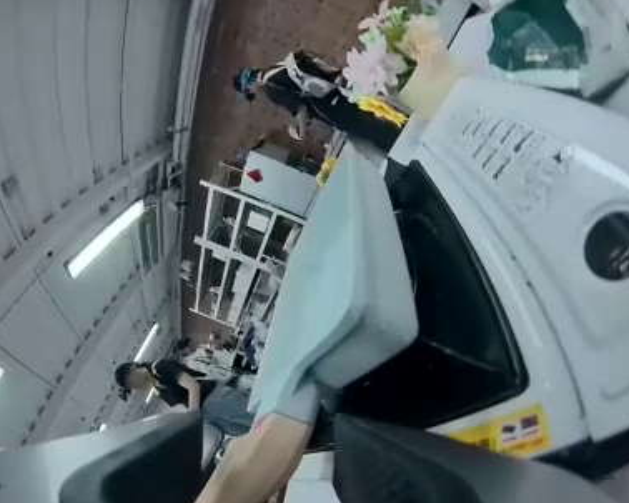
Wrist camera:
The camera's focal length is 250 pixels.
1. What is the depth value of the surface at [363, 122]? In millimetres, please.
Around 1926 millimetres.
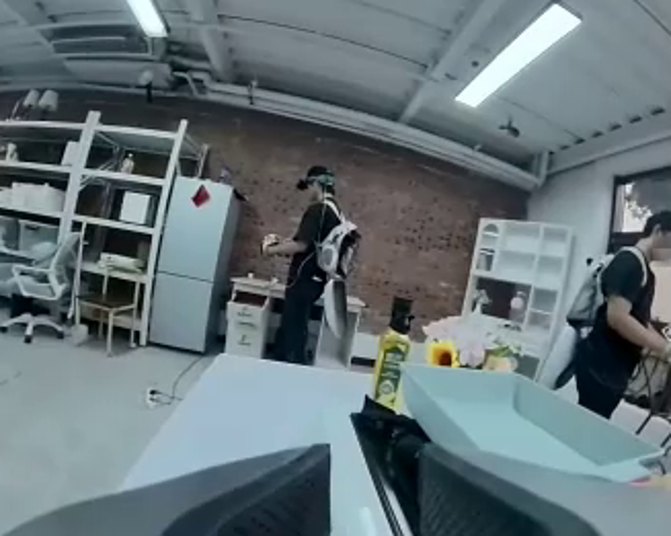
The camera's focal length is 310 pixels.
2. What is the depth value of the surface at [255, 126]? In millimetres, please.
Around 3286 millimetres.
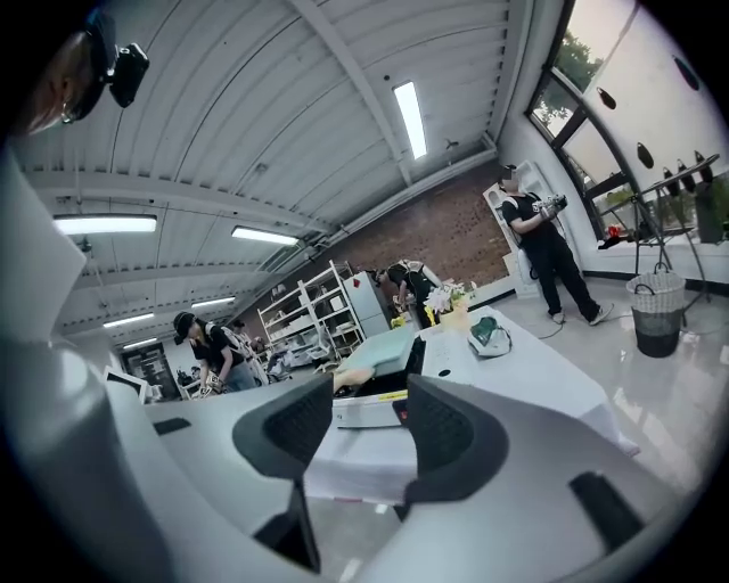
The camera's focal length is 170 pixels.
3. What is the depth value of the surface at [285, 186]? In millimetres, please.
Around 2127 millimetres.
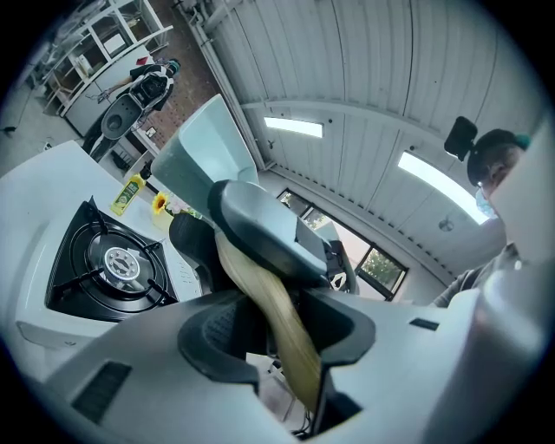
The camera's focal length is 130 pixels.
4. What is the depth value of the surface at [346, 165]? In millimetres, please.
Around 2082 millimetres.
